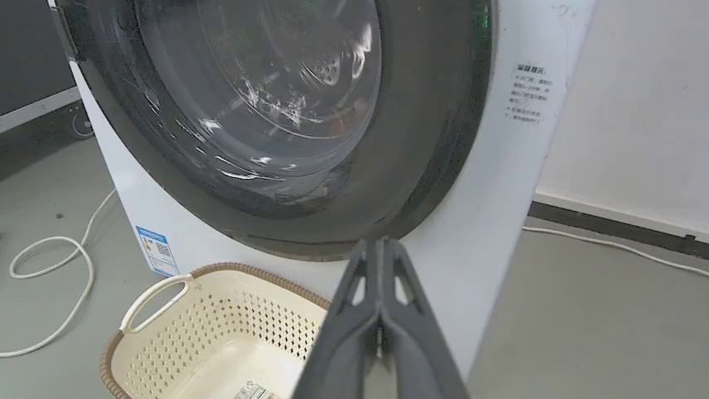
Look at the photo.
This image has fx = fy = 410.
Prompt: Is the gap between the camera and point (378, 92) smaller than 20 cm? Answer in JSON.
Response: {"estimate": false}

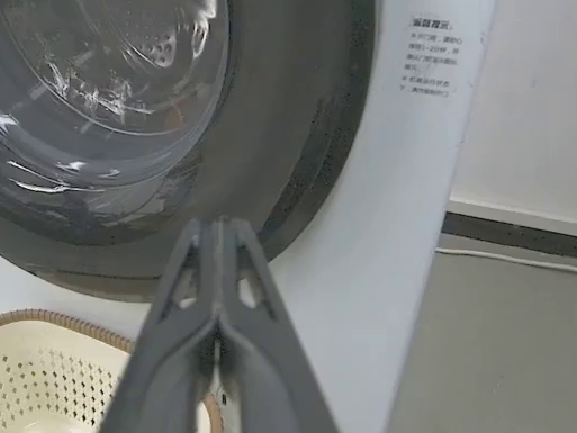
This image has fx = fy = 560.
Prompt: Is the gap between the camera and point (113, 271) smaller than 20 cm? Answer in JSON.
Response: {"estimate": false}

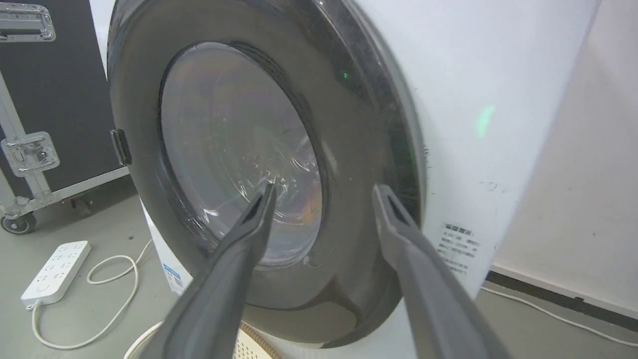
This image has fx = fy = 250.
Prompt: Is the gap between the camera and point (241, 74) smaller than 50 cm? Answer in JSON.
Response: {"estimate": true}

